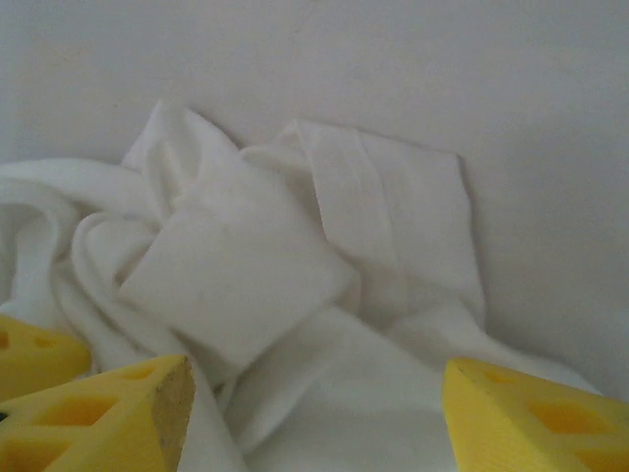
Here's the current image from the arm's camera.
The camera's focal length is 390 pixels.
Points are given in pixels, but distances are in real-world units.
The spot at (x=273, y=373) and the spot at (x=155, y=264) are 2.4 inches apart.
The spot at (x=44, y=272) and the spot at (x=600, y=431) are 7.3 inches apart.
The spot at (x=501, y=308) and the spot at (x=394, y=30) are 3.8 inches apart.
The photo places the spot at (x=360, y=448) at a depth of 5.9 inches.
The spot at (x=155, y=264) lies at roughly 5.6 inches from the camera.
Between the spot at (x=600, y=431) and the spot at (x=44, y=272), the one that comes first in depth is the spot at (x=600, y=431).
